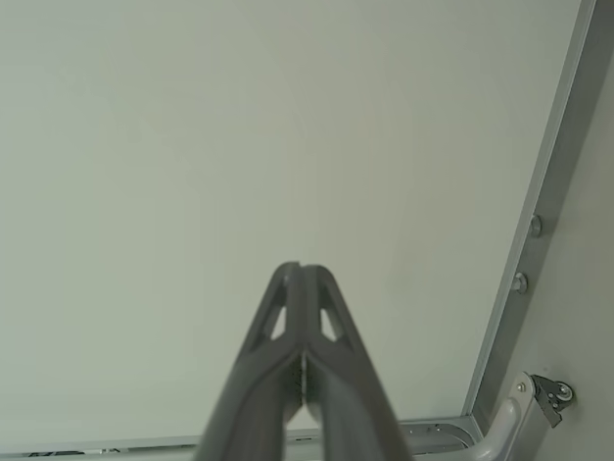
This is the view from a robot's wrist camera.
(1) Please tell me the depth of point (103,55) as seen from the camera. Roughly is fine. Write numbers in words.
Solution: fifty-five centimetres
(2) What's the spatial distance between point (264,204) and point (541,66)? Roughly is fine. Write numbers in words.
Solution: forty centimetres
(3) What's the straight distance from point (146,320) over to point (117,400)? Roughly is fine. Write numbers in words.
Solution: eighteen centimetres
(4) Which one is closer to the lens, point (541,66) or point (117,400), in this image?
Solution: point (541,66)
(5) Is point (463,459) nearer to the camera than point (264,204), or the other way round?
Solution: point (264,204)
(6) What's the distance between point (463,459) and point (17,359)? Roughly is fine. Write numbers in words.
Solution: seventy-four centimetres
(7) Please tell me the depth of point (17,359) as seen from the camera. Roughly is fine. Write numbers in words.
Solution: seventy-three centimetres
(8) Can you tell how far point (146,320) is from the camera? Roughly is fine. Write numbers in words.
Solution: seventy-three centimetres
